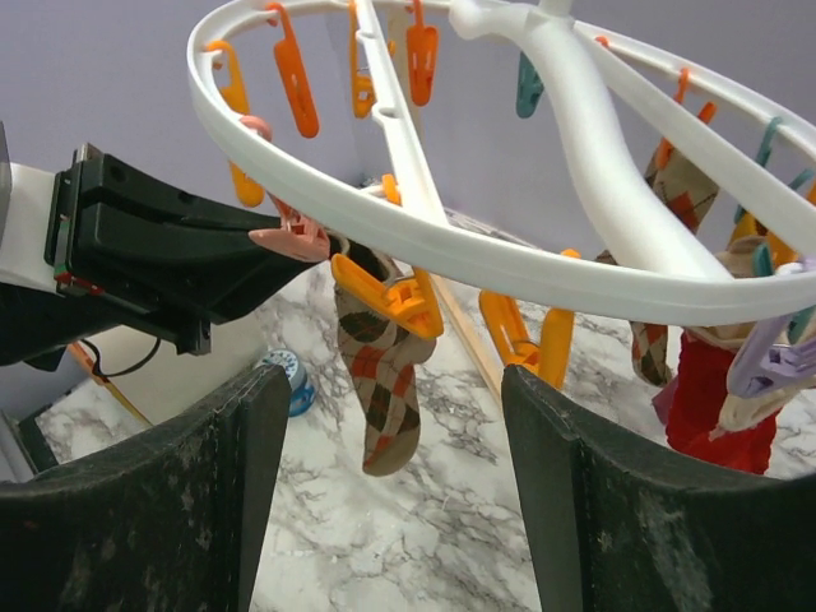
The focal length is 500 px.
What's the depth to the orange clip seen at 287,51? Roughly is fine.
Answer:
11 in.
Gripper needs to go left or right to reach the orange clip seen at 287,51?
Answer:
Left.
